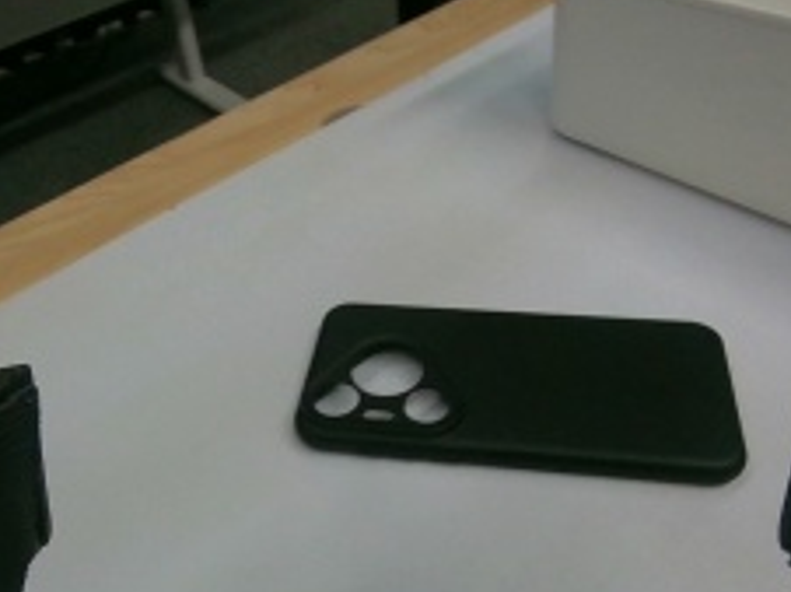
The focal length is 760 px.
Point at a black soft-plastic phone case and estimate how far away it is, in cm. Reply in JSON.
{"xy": [526, 390], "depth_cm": 29.3}
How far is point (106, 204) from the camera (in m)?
0.464
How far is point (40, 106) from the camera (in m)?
1.900
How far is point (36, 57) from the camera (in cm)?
199.6
